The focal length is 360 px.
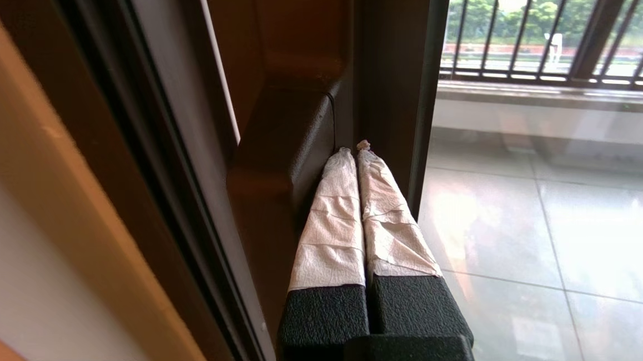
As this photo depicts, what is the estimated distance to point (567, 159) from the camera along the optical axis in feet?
6.051

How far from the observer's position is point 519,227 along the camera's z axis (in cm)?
153.2

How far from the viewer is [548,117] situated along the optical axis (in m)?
1.892

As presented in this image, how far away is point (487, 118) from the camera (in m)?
1.999

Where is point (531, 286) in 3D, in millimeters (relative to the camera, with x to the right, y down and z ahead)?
(772, 392, 1314)

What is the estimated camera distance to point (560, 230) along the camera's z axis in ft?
4.960

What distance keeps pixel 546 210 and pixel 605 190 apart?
0.339 metres

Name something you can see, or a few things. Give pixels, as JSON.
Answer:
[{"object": "handle", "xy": [282, 165]}]

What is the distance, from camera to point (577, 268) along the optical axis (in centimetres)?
136.6

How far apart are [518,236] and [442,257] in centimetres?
36.4

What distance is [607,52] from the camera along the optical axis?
1708 millimetres

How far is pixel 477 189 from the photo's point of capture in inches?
67.81

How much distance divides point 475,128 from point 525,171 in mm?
374

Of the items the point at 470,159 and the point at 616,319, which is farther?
the point at 470,159

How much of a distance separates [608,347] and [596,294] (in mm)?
200

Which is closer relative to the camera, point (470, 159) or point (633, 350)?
point (633, 350)

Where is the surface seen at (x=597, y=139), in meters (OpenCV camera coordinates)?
(1.457, -0.217, 1.888)
